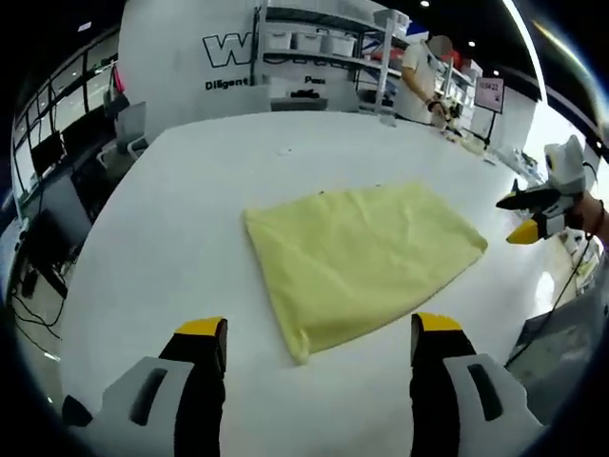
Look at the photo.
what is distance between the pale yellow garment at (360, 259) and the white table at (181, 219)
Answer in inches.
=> about 10.5 in
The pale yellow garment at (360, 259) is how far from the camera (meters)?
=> about 0.236 m
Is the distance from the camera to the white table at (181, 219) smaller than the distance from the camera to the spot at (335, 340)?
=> no
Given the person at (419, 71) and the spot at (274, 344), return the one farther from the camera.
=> the person at (419, 71)
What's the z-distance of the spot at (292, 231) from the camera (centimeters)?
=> about 25.9 cm
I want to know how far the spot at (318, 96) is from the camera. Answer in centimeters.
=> about 186.6 cm
